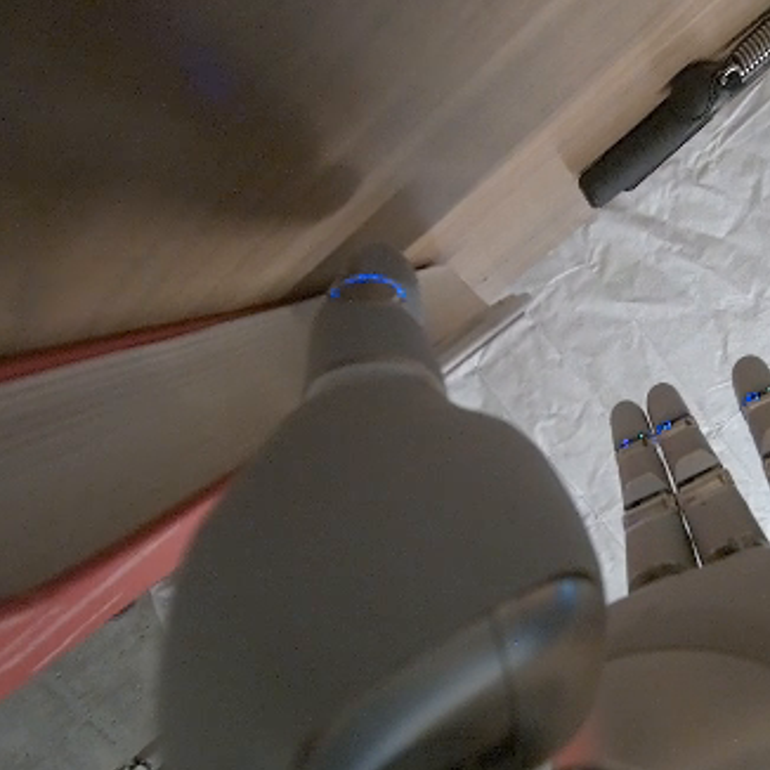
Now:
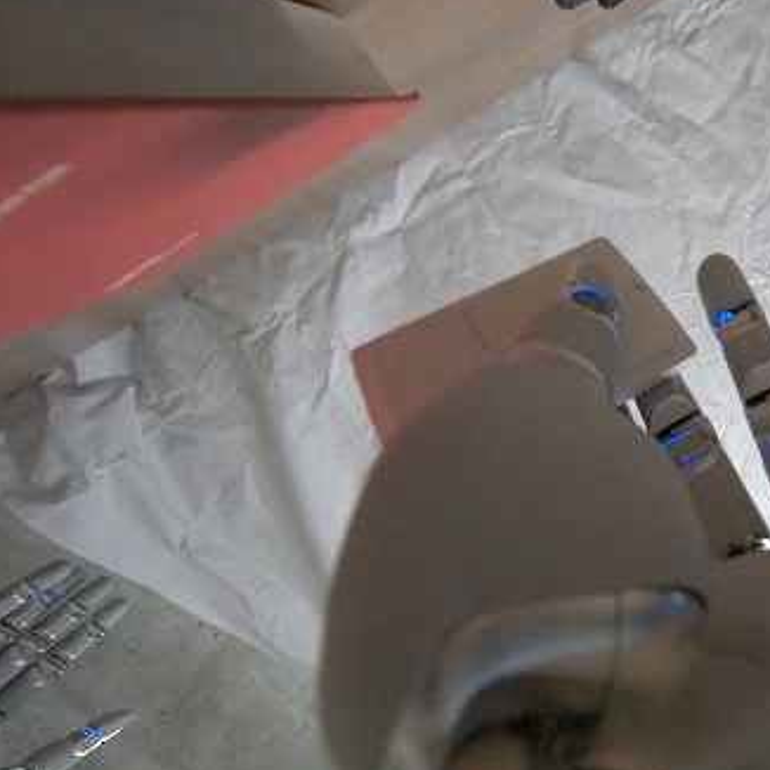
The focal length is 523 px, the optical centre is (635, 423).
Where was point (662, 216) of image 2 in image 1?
[698, 318]
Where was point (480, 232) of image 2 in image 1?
[543, 360]
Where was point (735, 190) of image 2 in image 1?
[761, 285]
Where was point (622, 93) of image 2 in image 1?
[650, 226]
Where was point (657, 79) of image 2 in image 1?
[678, 209]
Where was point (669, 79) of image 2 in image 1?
[689, 207]
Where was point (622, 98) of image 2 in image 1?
[650, 230]
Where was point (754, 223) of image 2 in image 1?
out of view
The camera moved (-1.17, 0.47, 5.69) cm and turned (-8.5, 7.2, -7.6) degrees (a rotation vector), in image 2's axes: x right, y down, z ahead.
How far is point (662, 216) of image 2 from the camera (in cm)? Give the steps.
Same point in image 1: (698, 318)
Lens distortion: small, but non-square pixels can throw off triangulation
Depth ≈ 67.3 cm
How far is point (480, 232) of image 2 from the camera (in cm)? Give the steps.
Same point in image 1: (543, 360)
Lens distortion: small, but non-square pixels can throw off triangulation
Depth ≈ 68.1 cm
